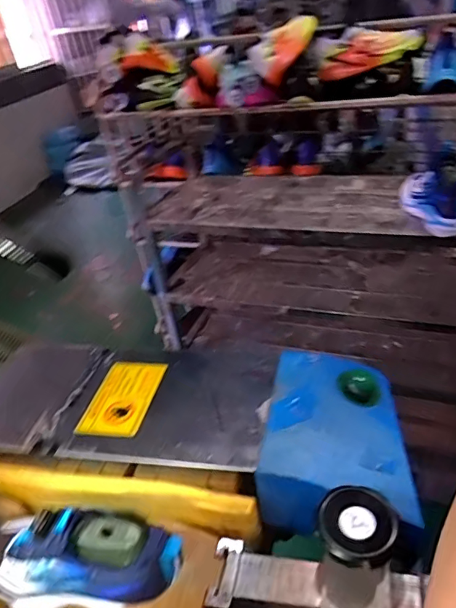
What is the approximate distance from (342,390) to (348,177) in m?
0.70

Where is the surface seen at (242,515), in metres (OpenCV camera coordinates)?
(0.015, 0.221, 0.497)

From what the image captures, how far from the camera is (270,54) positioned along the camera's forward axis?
1083 millimetres

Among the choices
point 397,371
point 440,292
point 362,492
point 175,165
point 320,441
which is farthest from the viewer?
point 175,165

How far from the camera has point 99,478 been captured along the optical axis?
0.56m

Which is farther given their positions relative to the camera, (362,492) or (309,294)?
(309,294)

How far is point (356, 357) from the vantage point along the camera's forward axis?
3.955 ft

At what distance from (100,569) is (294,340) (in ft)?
2.99

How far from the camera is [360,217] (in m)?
0.98

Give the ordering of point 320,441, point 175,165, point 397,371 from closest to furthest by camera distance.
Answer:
1. point 320,441
2. point 397,371
3. point 175,165

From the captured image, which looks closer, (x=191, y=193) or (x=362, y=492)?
(x=362, y=492)

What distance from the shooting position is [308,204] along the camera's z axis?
106.2 cm

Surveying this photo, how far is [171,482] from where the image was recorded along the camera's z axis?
0.53 m

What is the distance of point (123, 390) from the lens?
644mm

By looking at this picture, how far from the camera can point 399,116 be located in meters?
1.46

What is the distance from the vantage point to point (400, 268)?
1.14m

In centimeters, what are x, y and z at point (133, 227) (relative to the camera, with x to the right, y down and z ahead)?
(-31.0, -25.1, 154.5)

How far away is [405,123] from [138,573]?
1493 mm

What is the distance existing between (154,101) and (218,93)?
0.617 feet

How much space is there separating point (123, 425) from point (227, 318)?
80.0 centimetres

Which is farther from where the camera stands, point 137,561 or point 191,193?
point 191,193

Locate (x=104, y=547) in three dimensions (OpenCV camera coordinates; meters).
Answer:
(-0.116, 0.229, 0.456)

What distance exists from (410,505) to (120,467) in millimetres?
321
